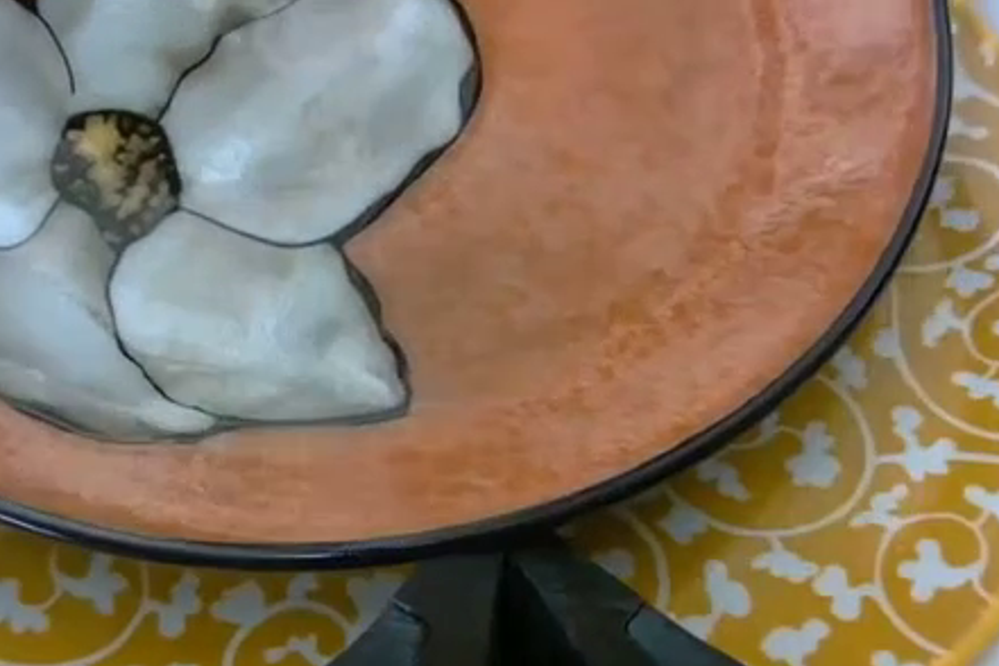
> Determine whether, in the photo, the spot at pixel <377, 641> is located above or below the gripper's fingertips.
Below
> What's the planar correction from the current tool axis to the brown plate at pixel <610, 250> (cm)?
Right: 1.9 centimeters, up: 4.0 centimeters
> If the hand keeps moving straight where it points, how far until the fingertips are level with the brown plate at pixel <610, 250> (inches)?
About 0.9 inches
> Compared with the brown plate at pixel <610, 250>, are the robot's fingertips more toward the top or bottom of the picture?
Bottom
